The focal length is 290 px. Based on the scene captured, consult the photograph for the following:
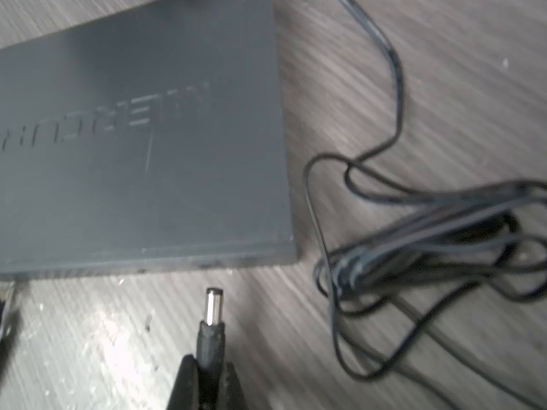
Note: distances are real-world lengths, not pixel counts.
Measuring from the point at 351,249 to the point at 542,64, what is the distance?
8.9 cm

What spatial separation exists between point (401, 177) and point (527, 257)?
4.0 cm

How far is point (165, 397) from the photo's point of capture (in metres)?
0.095

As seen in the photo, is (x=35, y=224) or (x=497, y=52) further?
(x=497, y=52)

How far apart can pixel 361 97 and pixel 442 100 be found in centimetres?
2.7

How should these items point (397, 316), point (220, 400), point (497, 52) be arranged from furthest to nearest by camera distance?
point (497, 52) → point (397, 316) → point (220, 400)

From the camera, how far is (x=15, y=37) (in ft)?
0.520

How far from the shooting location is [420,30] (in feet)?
0.416

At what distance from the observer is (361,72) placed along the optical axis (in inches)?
4.89

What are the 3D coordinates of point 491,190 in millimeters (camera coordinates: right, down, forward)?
(68, -4, 107)

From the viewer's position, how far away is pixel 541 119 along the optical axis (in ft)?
0.369

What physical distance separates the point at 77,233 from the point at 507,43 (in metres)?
0.166

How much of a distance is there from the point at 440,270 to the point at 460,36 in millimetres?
84

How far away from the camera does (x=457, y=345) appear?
0.095 meters

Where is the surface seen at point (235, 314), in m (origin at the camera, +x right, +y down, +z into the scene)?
(-0.014, 0.037, 0.101)

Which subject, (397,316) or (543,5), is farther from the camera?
(543,5)

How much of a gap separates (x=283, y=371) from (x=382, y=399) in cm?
2.9

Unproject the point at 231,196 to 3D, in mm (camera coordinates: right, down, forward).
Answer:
(-14, -2, 88)

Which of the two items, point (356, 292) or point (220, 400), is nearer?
point (220, 400)

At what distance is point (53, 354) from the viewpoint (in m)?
0.102

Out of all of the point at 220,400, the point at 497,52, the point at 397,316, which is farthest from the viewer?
the point at 497,52

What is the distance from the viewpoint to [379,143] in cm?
11.5

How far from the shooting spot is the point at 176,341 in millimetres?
100
